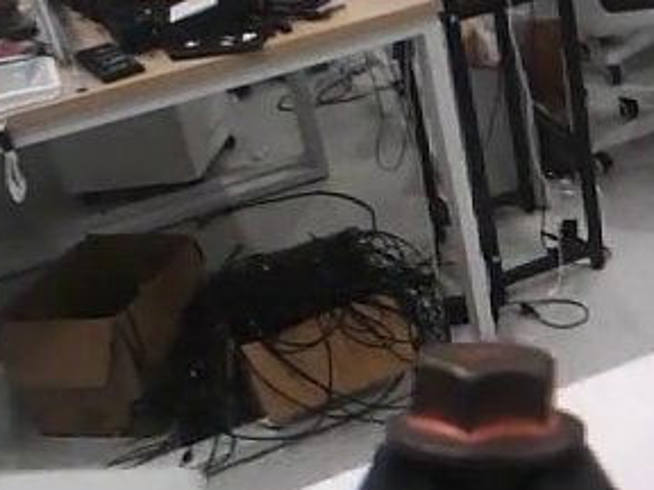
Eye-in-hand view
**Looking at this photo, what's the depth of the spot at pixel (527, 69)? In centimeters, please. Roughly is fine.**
271 centimeters from the camera.

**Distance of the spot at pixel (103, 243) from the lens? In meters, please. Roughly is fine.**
2.41 meters, roughly.

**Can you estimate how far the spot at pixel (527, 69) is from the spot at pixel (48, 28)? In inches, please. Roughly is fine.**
They're about 48 inches apart.

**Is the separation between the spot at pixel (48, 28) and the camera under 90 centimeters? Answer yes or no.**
No

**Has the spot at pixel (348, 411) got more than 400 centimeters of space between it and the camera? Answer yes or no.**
No

